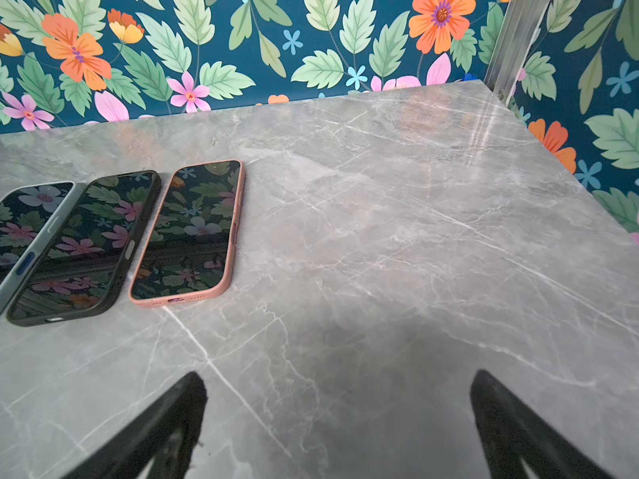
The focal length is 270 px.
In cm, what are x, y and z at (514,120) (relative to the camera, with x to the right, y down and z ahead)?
(23.5, -13.5, 30.6)

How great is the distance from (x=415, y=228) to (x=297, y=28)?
28.4cm

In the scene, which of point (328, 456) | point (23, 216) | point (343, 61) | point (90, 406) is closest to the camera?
point (328, 456)

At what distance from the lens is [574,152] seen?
30.5cm

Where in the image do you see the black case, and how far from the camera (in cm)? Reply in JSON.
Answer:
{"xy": [57, 317], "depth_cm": 20.4}

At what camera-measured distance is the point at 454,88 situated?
37.0cm

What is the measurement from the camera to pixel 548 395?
0.144 m

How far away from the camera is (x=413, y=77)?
0.375m

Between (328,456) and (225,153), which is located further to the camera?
(225,153)

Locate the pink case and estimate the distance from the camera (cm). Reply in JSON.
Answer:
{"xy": [182, 299], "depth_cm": 20.4}

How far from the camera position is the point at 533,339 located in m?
0.162

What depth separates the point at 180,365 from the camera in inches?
7.08

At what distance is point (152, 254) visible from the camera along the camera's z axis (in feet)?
0.737

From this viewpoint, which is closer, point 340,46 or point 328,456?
point 328,456

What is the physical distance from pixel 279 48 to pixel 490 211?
315 millimetres

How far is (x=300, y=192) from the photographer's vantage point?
0.265 metres

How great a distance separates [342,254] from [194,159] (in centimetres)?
22.3

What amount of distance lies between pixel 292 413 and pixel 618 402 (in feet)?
0.583

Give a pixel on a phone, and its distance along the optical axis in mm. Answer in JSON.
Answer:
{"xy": [186, 232], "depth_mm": 234}

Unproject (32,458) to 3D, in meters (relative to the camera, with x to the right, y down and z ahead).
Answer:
(-0.158, 0.113, 0.161)
